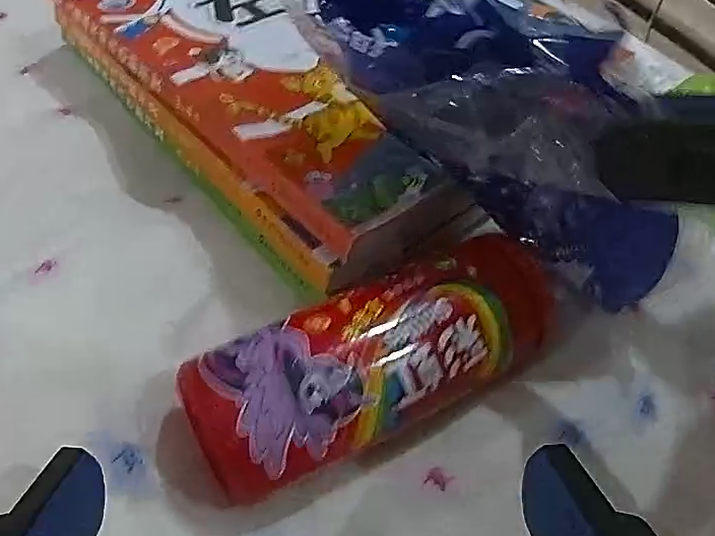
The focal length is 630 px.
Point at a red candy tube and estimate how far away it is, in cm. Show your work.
Position in the image: (364, 366)
Opposite edges: (342, 291), (407, 437)
Span in pixels = √((407 - 342)² + (437 - 291)²) = 160 px
Real span ≈ 3.6 cm
Distance = focal length × real span / span in pixels = 630 × 3.6 / 160 = 14.2 cm
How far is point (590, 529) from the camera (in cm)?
8.4
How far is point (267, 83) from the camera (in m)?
0.178
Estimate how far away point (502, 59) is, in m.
0.122
